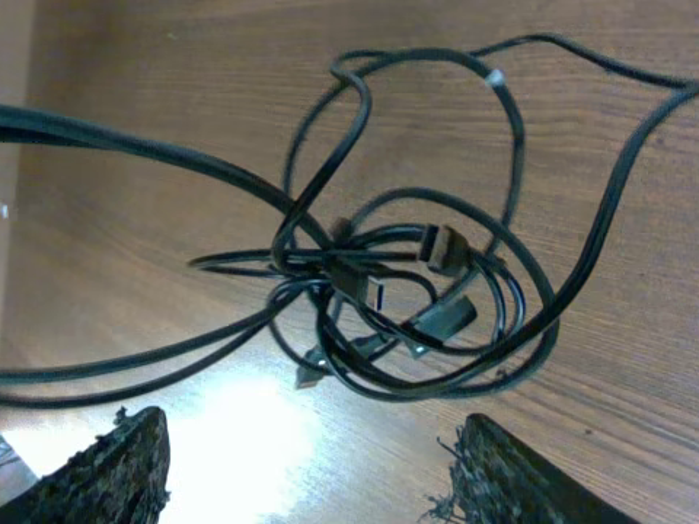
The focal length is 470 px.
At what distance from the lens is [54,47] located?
67.6cm

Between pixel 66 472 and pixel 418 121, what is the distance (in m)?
0.327

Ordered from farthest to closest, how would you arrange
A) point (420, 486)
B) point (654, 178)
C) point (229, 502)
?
point (229, 502)
point (420, 486)
point (654, 178)

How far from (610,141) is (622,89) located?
0.098 feet

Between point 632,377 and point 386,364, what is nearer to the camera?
point 632,377

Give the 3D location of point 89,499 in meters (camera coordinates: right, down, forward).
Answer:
(-0.035, 0.032, 0.061)

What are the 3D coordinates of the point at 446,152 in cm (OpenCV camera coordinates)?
(6.7, -7.7, 33.6)

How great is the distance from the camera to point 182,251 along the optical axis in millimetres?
495

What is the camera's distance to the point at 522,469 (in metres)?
0.071

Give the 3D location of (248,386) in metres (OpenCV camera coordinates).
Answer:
(-0.096, 0.117, 0.439)

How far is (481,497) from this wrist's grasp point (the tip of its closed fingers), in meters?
0.032

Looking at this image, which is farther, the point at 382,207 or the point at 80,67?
the point at 80,67

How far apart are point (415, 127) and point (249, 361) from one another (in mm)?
255

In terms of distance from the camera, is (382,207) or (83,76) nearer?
(382,207)

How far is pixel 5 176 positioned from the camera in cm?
72.8

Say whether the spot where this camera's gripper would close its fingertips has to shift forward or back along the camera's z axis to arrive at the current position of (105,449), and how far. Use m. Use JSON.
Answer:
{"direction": "back", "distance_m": 0.024}

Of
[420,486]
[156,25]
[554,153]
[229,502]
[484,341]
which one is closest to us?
[554,153]

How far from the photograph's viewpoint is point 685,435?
0.261m

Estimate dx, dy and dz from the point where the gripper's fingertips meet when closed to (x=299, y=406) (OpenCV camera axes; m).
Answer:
(-0.037, 0.090, 0.310)

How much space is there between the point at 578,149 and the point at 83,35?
0.654m

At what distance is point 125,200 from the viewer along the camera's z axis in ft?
1.831

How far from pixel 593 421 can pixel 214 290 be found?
1.108 feet

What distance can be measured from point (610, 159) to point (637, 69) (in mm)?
51

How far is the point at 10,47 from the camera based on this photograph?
2.289 ft

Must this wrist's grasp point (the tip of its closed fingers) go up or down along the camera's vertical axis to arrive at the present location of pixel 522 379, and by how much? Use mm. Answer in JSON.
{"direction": "down", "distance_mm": 39}

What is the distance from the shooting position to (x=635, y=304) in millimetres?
274

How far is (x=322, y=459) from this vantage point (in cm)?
39.1
